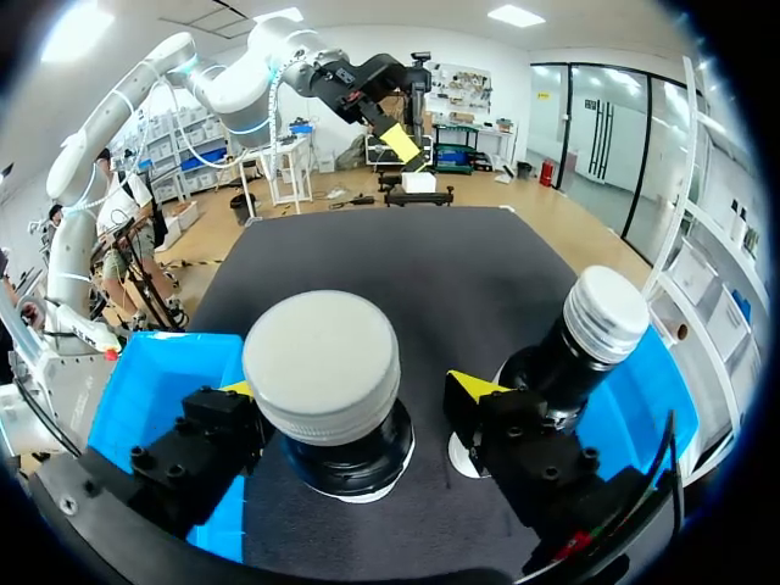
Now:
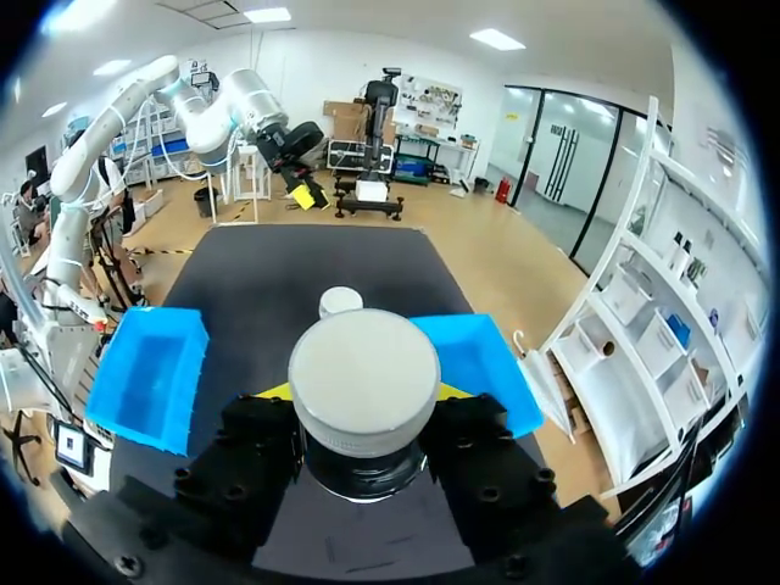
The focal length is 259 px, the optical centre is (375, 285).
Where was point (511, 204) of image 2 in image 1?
[556, 186]
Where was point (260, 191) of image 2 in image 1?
[300, 193]
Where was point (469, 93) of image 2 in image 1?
[498, 75]
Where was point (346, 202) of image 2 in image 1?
[394, 196]
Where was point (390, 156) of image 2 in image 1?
[430, 147]
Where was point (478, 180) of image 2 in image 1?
[520, 165]
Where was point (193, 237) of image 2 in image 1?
[232, 245]
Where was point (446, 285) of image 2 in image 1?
[561, 270]
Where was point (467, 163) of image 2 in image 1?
[507, 148]
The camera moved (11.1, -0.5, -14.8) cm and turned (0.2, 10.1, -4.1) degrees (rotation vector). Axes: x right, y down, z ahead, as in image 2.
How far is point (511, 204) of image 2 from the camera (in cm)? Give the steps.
In image 1: (556, 186)
Lens distortion: too large to triangulate
Depth by eye ≈ 388.4 cm
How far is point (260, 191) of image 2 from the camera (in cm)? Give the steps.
In image 1: (300, 193)
Lens distortion: too large to triangulate
Depth by eye ≈ 268.3 cm
